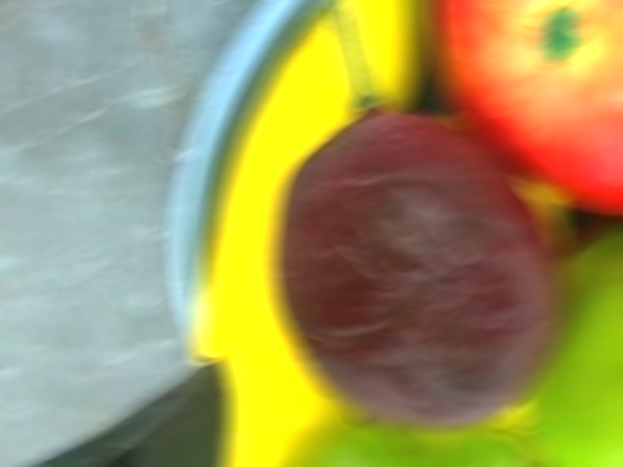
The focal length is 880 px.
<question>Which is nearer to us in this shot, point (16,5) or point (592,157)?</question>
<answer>point (592,157)</answer>
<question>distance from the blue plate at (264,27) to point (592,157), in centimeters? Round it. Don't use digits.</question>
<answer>seven centimetres</answer>
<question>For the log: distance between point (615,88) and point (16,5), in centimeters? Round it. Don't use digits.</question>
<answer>thirteen centimetres</answer>
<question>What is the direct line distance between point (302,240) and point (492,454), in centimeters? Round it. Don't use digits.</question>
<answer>nine centimetres</answer>
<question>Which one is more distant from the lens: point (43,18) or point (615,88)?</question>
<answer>point (43,18)</answer>
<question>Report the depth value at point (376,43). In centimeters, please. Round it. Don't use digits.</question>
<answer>eighteen centimetres</answer>
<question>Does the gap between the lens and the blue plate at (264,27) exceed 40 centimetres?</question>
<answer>no</answer>
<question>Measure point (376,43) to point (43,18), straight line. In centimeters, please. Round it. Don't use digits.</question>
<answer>seven centimetres</answer>
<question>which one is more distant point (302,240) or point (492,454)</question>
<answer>point (492,454)</answer>
